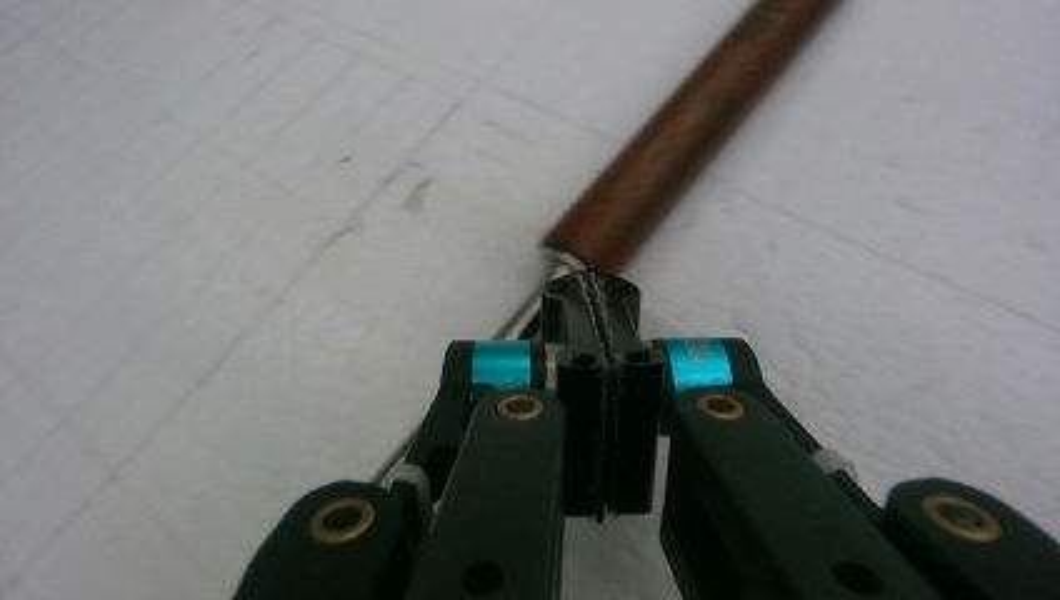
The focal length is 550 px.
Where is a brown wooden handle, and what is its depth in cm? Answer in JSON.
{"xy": [601, 231], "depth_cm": 11.8}
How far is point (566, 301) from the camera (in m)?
0.091
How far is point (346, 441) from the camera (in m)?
0.108
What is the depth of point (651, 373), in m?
0.074
